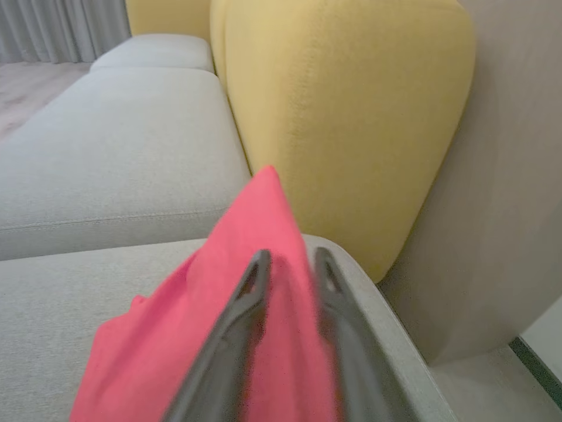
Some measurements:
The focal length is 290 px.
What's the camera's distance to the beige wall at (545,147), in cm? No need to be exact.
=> Around 36 cm.
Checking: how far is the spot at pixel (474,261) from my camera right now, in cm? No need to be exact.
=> Around 48 cm.
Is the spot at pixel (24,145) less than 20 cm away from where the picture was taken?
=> No.
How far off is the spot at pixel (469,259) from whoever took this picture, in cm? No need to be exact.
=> Around 49 cm.
